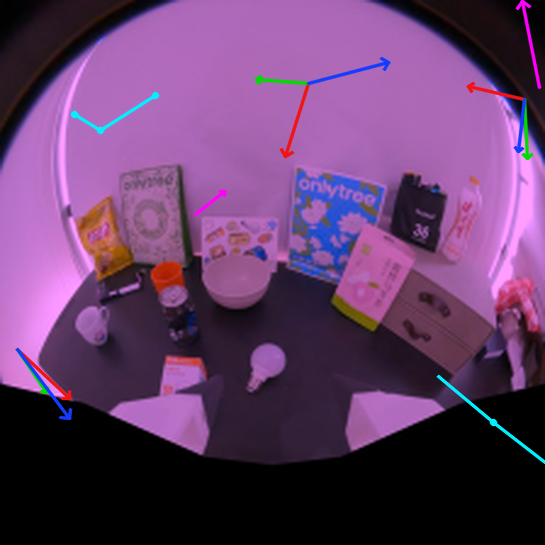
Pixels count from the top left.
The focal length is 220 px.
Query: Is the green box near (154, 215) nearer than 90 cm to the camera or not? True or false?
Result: True.
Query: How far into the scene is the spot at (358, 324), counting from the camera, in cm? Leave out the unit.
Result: 44.7
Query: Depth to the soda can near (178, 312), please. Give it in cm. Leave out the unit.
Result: 33.2
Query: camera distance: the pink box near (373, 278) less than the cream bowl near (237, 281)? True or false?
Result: True.
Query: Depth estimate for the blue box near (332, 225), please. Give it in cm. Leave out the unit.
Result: 47.2
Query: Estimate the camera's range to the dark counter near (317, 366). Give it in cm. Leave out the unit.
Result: 36.5
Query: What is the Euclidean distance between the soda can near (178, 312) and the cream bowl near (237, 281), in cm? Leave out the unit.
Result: 21.5
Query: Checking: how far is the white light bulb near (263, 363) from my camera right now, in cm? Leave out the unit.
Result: 31.2
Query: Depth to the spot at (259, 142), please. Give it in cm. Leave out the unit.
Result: 41.2
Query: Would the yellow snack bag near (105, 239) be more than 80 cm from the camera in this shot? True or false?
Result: False.
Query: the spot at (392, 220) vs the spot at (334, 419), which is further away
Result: spot at (392, 220)
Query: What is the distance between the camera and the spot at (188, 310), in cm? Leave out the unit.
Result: 34.3
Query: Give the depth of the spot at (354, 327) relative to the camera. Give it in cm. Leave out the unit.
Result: 44.1
